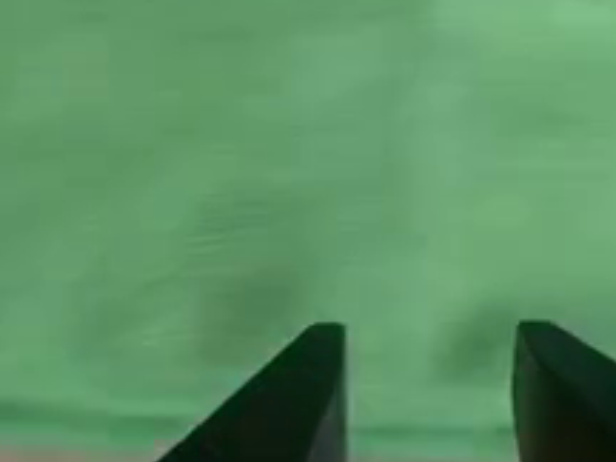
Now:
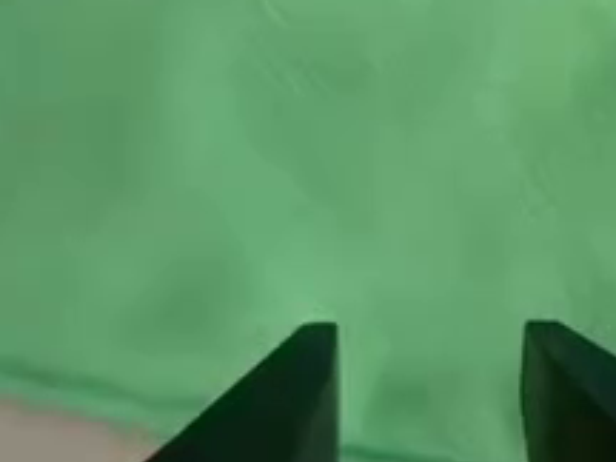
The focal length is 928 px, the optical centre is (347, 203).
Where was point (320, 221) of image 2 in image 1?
hidden
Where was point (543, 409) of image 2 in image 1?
on the gripper
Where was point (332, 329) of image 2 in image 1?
on the gripper
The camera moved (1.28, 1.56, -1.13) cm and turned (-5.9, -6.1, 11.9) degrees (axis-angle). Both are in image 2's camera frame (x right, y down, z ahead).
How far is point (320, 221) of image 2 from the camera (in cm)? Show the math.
In image 1: hidden, so can't triangulate
Depth ~ 17.8 cm
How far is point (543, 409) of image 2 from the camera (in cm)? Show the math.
In image 1: it moves with the camera, so can't triangulate
Depth ~ 9.4 cm
